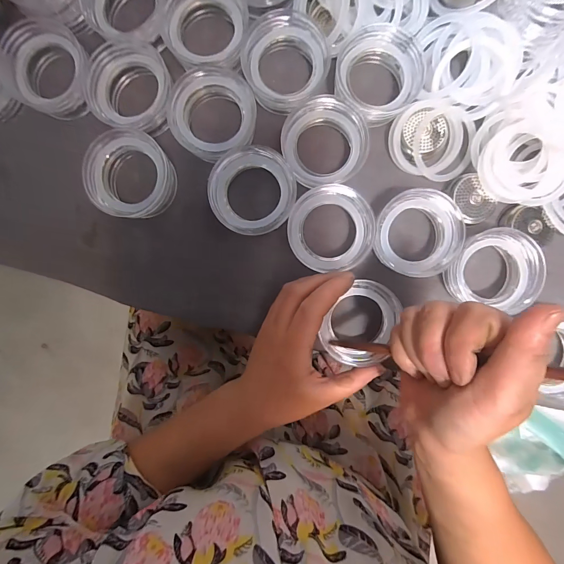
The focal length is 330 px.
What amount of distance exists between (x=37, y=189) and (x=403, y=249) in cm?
37.3

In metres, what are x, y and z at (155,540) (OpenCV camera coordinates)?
(-0.077, 0.158, 0.200)

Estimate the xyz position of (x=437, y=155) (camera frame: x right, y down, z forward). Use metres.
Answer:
(0.134, -0.109, 0.284)

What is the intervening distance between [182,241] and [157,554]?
226mm

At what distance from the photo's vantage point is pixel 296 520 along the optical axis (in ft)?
0.769

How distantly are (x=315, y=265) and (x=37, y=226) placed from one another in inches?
11.84

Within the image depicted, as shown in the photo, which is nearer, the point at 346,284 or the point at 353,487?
the point at 346,284

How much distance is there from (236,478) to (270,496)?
29 mm

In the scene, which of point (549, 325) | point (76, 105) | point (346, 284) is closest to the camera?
point (549, 325)

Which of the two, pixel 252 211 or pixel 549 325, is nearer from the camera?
pixel 549 325

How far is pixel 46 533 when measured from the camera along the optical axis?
226mm

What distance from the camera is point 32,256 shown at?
35.2 cm

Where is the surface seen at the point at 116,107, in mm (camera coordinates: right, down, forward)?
(-142, -150, 283)

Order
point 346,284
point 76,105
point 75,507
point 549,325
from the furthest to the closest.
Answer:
point 76,105 → point 75,507 → point 346,284 → point 549,325

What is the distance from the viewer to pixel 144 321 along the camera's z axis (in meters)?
0.454

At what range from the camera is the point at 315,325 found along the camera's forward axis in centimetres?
22.6

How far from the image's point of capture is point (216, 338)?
467 mm

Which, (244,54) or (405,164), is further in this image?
(405,164)

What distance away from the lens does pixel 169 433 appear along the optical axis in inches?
10.75

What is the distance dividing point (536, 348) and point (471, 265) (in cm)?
15.4

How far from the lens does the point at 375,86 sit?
0.940ft

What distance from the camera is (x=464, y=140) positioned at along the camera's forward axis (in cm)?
27.9

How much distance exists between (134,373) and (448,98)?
1.474ft
